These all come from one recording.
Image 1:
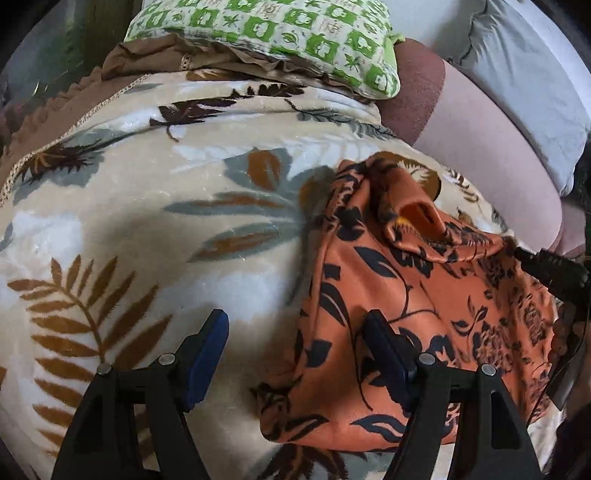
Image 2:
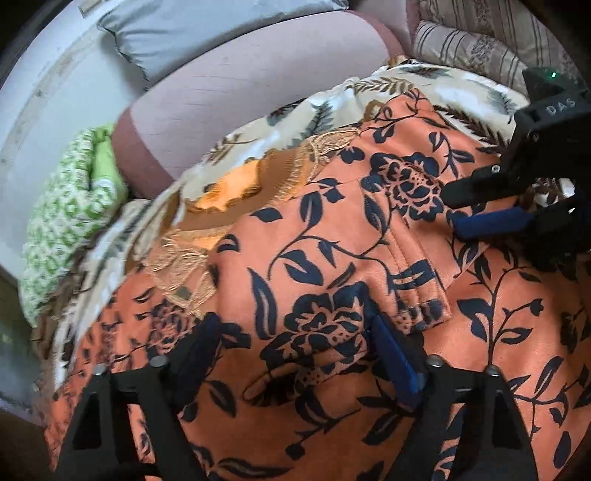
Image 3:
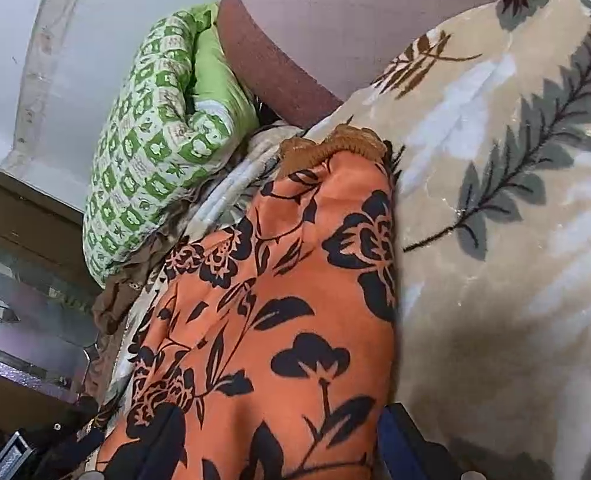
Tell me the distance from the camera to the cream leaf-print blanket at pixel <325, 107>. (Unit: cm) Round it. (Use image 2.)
Maybe 30 centimeters.
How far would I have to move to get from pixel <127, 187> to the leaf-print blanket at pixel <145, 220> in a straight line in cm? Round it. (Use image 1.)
4 centimeters or so.
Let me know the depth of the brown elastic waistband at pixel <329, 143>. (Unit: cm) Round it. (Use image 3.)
It's roughly 22 centimeters from the lens.
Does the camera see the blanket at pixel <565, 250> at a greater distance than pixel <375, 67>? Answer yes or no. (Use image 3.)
no
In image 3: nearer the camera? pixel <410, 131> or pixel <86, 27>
Closer: pixel <410, 131>
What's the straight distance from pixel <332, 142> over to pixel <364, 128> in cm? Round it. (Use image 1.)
Roughly 9 centimeters.
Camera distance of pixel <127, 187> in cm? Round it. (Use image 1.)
Estimated at 14 centimeters.
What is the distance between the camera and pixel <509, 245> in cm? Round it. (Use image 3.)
The depth is 15 centimeters.
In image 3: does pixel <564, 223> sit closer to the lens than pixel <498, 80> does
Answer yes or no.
yes
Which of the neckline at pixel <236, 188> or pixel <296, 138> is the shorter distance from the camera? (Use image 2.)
That's the neckline at pixel <236, 188>.
